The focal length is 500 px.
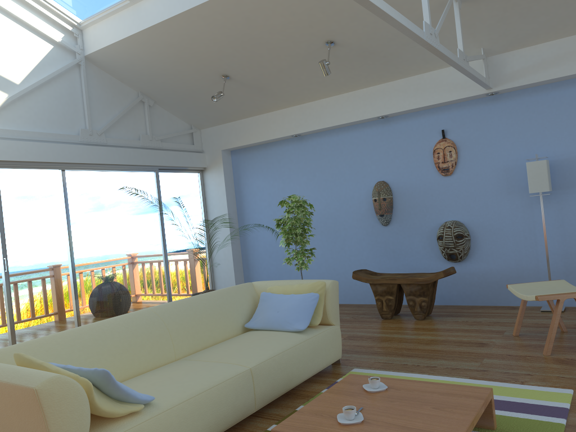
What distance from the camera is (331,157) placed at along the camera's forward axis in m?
6.29

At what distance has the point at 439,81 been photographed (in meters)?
5.28

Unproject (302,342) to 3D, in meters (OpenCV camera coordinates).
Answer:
(0.10, 0.85, 3.34)

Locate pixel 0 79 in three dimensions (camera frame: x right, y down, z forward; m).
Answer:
(-2.86, -1.36, 4.97)

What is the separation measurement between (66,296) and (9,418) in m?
3.49

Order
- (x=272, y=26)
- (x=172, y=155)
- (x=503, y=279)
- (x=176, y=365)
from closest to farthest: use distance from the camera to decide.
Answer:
1. (x=176, y=365)
2. (x=272, y=26)
3. (x=503, y=279)
4. (x=172, y=155)

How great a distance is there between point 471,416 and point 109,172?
4.91 m

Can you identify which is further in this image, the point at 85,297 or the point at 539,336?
the point at 85,297

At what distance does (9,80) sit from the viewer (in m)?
5.04

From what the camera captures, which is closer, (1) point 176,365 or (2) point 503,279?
(1) point 176,365

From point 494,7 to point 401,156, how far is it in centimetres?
187

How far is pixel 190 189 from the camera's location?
23.1 ft

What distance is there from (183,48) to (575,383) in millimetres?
4674

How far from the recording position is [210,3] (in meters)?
4.67

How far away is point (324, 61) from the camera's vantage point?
4.96 metres

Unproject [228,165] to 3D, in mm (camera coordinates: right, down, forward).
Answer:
(-848, -727, 7128)

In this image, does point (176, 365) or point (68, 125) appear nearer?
point (176, 365)

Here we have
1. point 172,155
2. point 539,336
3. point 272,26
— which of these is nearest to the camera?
point 539,336

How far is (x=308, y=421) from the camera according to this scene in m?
2.32

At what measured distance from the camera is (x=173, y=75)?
19.4 feet

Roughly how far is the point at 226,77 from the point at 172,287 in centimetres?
280

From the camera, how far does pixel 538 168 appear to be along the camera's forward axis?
15.6 feet

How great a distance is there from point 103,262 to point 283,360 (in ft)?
11.0
